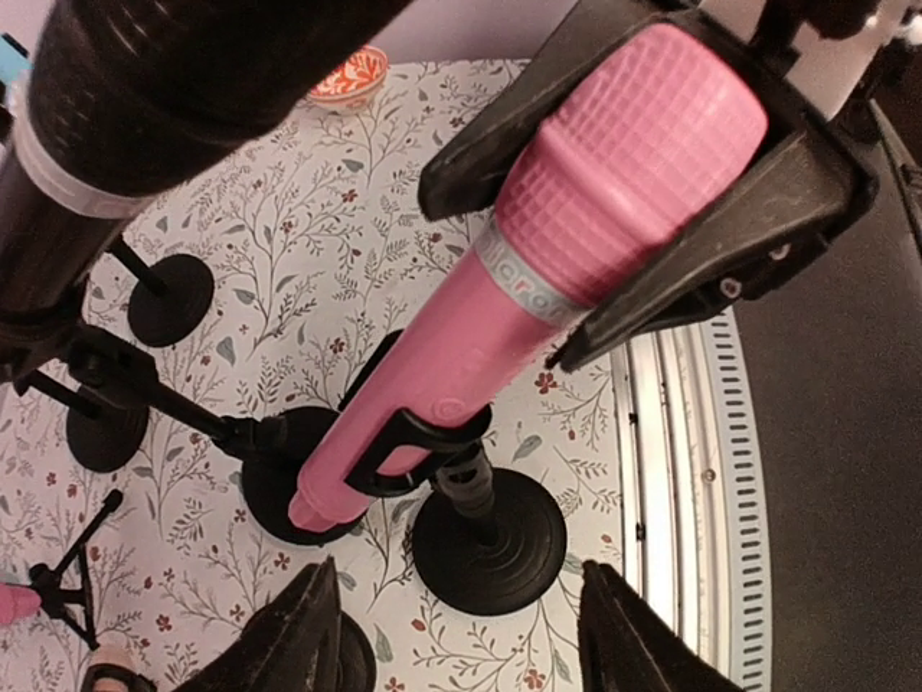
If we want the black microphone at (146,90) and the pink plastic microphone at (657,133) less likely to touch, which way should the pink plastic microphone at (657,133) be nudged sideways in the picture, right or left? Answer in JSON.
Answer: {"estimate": "right"}
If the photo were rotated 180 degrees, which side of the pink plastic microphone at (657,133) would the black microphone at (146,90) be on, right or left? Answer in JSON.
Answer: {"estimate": "right"}
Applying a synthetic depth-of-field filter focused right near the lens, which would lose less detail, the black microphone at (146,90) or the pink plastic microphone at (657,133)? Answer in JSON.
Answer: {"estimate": "the black microphone"}
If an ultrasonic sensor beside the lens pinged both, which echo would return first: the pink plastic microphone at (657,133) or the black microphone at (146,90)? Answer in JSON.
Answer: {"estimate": "the black microphone"}
